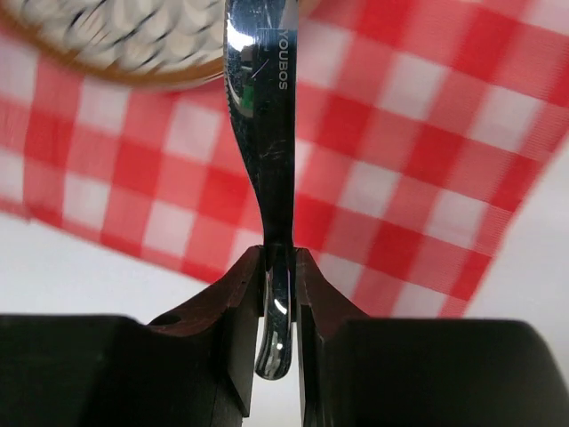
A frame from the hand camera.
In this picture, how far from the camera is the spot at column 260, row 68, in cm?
The spot at column 260, row 68 sits about 10.2 centimeters away.
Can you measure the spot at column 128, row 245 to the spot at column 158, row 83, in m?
Around 0.108 meters.
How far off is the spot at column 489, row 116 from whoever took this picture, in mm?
200 millimeters.
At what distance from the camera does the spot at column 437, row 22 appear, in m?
Maybe 0.186 meters.
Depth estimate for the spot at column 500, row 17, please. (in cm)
Somewhere near 18.3 centimeters.
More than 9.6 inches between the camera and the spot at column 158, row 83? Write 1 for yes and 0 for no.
0
